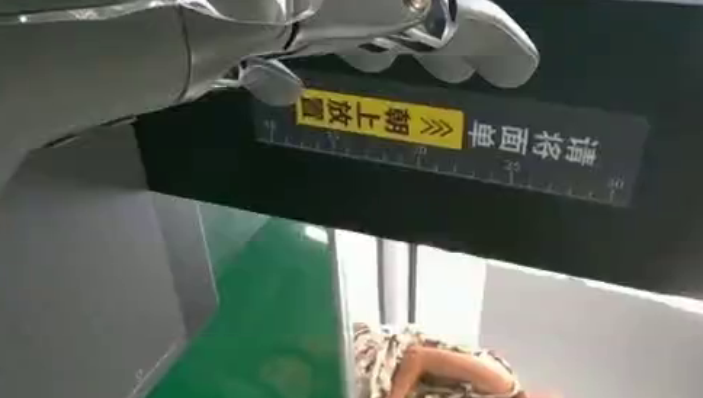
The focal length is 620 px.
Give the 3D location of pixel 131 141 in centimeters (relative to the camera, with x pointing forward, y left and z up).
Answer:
(41.2, 14.3, 3.7)

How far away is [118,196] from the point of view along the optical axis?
0.41 m

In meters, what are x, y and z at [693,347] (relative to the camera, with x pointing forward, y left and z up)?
(2.577, -1.457, -0.635)

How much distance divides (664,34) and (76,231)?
33.1 cm

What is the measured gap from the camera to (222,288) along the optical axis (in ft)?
1.87

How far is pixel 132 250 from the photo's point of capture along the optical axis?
430mm

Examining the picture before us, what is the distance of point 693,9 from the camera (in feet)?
0.79

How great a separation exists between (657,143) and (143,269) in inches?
13.40

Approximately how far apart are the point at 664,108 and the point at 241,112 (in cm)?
22.3

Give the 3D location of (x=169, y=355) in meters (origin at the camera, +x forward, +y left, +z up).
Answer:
(0.489, 0.141, -0.121)

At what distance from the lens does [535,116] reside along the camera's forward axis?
0.29 metres

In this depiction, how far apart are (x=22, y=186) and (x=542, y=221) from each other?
0.901ft

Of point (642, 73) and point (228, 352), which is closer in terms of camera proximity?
point (642, 73)

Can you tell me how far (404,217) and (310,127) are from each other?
7.4 centimetres

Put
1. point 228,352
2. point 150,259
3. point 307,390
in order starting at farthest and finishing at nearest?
point 307,390
point 228,352
point 150,259

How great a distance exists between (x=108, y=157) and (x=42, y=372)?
133 mm

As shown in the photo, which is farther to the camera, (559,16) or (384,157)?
(384,157)

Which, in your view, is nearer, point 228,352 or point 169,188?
point 169,188

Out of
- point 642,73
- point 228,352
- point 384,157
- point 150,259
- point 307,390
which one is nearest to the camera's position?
point 642,73

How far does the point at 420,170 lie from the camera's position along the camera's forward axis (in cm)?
33.4

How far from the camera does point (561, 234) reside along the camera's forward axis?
0.32m

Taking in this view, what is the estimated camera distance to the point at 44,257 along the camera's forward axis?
1.168ft

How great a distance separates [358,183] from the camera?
0.36 metres
